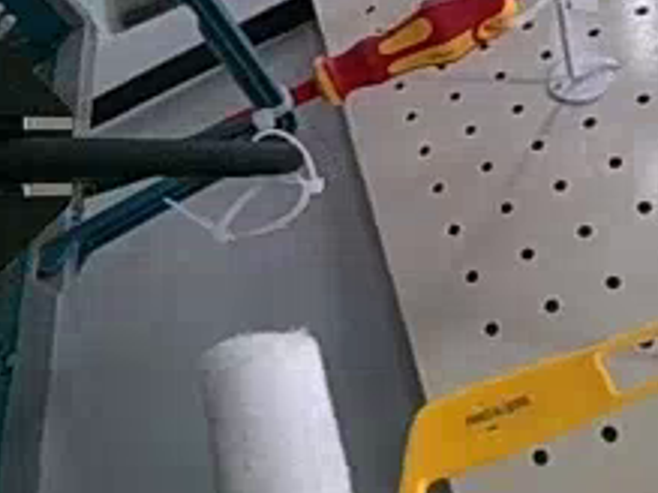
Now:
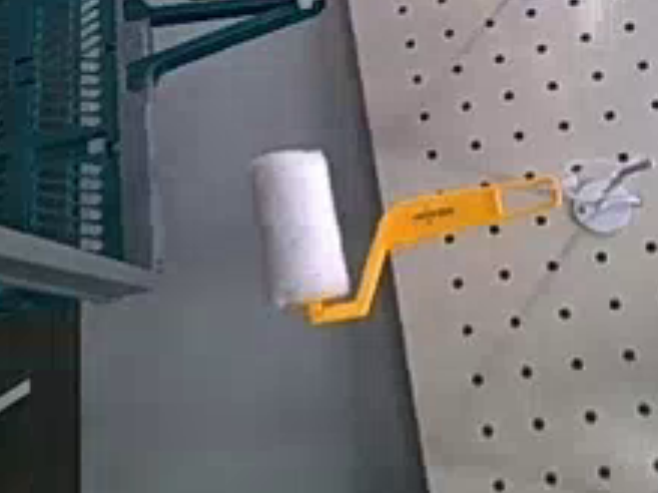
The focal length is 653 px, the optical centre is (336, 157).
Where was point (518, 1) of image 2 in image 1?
[569, 112]
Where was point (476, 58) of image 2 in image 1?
[529, 190]
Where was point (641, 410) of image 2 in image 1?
out of view
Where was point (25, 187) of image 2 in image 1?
out of view
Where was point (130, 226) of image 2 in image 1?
[12, 485]
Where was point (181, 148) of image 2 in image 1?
[168, 369]
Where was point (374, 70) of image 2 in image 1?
[396, 228]
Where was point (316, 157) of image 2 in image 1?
[297, 341]
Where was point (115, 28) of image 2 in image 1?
hidden
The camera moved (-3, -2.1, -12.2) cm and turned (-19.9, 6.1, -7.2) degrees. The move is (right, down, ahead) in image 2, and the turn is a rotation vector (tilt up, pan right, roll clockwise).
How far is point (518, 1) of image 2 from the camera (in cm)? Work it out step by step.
Same point in image 1: (569, 112)
Lens distortion: small
Corrected for the turn = (569, 112) rotated by (19.9, -6.1, 7.2) degrees = (527, -97)
Shift in y = -97 - 1 = -98 px
Pixels from centre = -97 - 157 = -254 px
Depth = (focal length * move down - pixels from centre * move ahead) / shift = (653 * (-2.1) - (-254) * (-12.2)) / (-98) = (-1371.3 - 3098.8) / (-98) = -4470.1 / (-98) = 45.6 cm
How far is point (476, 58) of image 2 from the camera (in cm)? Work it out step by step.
Same point in image 1: (529, 190)
Lens distortion: small
Corrected for the turn = (529, 190) rotated by (19.9, -6.1, 7.2) degrees = (470, -20)
Shift in y = -20 - 58 = -78 px
Pixels from centre = -20 - 157 = -177 px
Depth = (focal length * move down - pixels from centre * move ahead) / shift = (653 * (-2.1) - (-177) * (-12.2)) / (-78) = (-1371.3 - 2159.4) / (-78) = -3530.7 / (-78) = 45.3 cm
